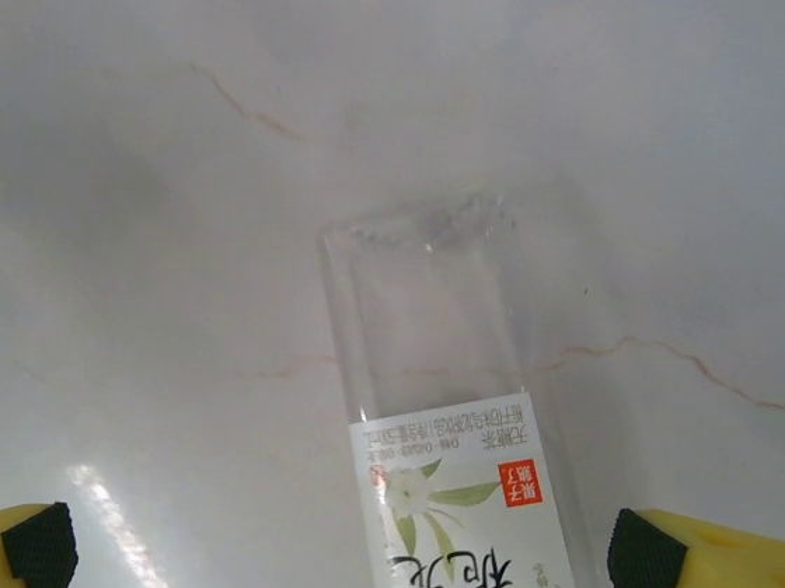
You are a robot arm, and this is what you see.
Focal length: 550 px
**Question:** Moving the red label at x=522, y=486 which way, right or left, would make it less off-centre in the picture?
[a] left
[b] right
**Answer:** a

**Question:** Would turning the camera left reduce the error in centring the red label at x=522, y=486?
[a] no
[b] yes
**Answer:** a

